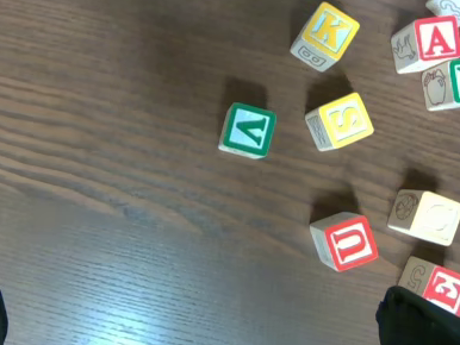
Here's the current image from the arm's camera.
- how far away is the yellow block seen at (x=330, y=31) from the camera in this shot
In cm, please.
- 25.8 cm
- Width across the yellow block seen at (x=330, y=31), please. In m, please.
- 0.030 m
